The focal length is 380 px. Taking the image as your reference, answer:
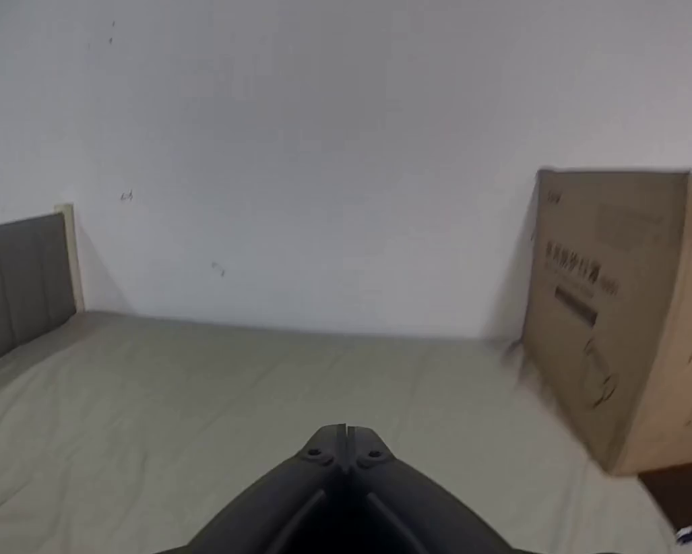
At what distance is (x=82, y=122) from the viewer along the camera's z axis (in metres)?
1.049

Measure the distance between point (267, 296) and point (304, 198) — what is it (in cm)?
31.5

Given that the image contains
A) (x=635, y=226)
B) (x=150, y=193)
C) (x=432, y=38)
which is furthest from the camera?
(x=150, y=193)

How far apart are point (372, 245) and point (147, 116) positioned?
2.649 feet

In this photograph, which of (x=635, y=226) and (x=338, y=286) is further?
(x=338, y=286)

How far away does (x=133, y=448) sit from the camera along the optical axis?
553mm

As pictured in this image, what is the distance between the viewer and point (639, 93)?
2.768ft

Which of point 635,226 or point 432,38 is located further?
point 432,38

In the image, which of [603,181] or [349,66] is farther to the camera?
[349,66]

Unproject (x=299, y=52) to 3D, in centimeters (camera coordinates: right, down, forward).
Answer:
(-12.8, -62.2, 94.4)

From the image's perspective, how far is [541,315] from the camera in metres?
0.932

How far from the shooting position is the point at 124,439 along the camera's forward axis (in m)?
0.573

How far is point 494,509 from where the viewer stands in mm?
465

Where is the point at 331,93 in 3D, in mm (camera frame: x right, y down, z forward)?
(-40, -500, 968)

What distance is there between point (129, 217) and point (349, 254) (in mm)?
733

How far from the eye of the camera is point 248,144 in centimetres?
102.6

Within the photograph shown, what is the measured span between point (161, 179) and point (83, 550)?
3.340ft

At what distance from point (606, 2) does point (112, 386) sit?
5.545 feet

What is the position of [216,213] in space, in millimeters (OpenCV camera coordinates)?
(-384, -186, 1086)

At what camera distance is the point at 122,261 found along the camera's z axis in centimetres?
116.0

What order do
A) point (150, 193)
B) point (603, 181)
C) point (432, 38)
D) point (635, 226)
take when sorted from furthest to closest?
point (150, 193), point (432, 38), point (603, 181), point (635, 226)

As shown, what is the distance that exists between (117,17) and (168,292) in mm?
964

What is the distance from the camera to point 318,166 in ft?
3.359
